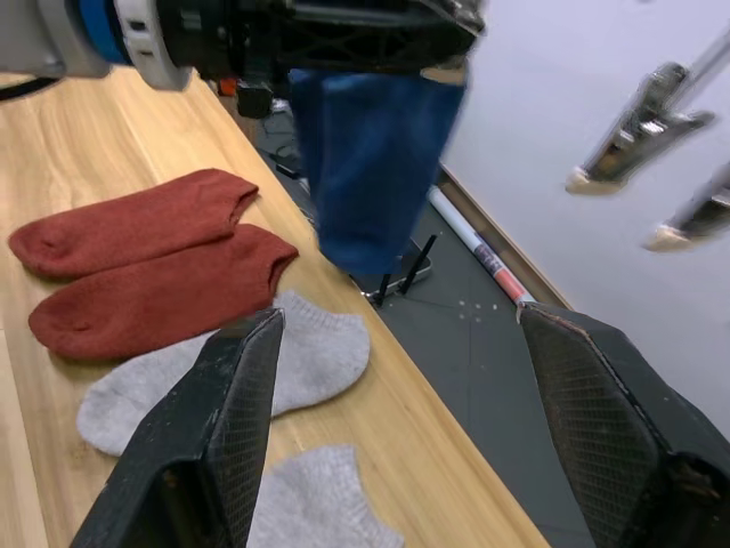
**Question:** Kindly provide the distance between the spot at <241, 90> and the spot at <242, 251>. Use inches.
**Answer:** The real-world distance between the spot at <241, 90> and the spot at <242, 251> is approximately 8.5 inches.

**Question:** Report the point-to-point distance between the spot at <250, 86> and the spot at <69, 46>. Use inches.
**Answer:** The segment joining the spot at <250, 86> and the spot at <69, 46> has a length of 2.7 inches.

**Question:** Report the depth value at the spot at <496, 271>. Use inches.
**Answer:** The spot at <496, 271> sits 48.7 inches from the camera.

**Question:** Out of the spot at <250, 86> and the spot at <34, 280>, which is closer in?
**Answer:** Of the spot at <250, 86> and the spot at <34, 280>, the shallower in depth is the spot at <250, 86>.

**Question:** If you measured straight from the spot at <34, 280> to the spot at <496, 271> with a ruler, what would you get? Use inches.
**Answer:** Taking depth into account, the spot at <34, 280> and the spot at <496, 271> are 43.0 inches apart.

